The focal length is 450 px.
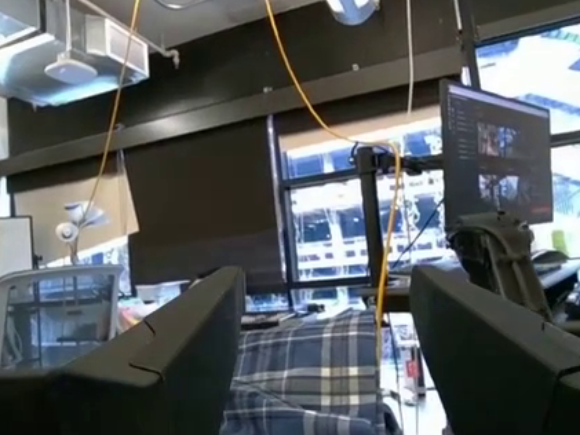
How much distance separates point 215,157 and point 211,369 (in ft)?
10.972

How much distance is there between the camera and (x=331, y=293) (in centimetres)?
314.3

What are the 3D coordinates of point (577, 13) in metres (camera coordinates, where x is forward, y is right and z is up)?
(2.672, 1.730, 1.231)

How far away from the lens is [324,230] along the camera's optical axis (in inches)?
125.29

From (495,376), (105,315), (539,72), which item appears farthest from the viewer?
(539,72)

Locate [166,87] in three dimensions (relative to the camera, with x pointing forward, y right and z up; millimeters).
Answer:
(3456, -975, 1022)

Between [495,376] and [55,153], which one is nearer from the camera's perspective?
[495,376]

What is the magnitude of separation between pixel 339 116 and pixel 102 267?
212.8 cm

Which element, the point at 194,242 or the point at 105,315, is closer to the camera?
the point at 105,315

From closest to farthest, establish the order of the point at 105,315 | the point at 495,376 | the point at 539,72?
the point at 495,376 → the point at 105,315 → the point at 539,72

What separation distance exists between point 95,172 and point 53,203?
48.3 centimetres

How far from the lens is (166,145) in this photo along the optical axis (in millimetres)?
3458

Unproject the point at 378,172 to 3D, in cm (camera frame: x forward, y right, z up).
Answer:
(122.5, 24.0, 12.3)

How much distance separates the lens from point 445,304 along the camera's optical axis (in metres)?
0.086

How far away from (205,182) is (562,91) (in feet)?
8.115

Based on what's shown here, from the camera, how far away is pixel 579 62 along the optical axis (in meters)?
2.772

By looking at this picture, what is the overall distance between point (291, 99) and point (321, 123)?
0.911ft

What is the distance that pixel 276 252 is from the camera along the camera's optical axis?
3207 millimetres

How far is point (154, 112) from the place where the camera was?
3473 mm

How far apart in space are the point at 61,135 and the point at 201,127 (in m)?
1.319

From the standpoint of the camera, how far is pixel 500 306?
80 mm

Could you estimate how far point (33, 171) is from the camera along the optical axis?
3.798 meters

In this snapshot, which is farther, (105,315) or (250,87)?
(250,87)
